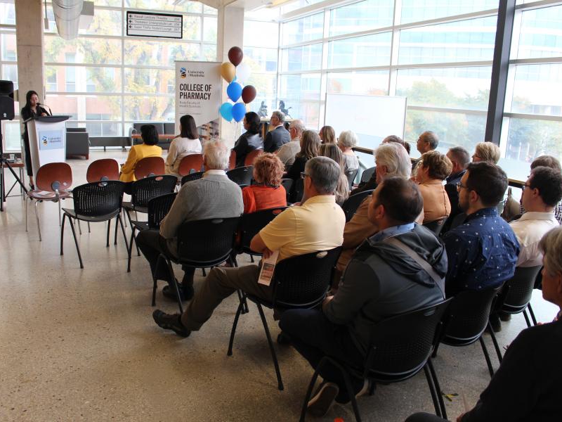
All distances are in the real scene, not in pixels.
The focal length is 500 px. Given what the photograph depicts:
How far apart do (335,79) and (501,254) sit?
10.4 meters

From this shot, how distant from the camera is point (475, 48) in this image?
789 centimetres

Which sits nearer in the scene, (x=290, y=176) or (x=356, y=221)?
(x=356, y=221)

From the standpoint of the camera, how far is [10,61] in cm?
1251

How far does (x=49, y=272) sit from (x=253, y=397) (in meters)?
2.55

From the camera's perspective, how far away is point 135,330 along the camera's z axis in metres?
3.34

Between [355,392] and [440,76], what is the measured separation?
745 centimetres

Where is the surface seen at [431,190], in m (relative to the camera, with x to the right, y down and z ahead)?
(1.07, -0.14, 3.57)

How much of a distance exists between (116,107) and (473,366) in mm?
13019

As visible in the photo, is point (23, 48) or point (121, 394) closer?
point (121, 394)

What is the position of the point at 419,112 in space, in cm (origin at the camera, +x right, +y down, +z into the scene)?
(253, -180, 923)

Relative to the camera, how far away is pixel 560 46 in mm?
6441

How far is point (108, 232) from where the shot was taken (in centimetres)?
511

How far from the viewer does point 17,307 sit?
11.8 feet

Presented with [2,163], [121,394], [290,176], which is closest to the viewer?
[121,394]

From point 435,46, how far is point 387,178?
745 cm

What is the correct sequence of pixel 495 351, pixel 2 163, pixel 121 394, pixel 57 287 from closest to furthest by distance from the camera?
pixel 121 394 < pixel 495 351 < pixel 57 287 < pixel 2 163

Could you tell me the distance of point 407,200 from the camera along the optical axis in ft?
7.05

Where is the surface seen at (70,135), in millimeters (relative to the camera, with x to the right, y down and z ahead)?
(-4847, -1740, 11374)

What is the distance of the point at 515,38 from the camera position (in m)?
6.93

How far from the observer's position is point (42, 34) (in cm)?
1016

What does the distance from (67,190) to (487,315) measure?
4512 millimetres

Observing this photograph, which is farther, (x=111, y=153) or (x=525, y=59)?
(x=111, y=153)
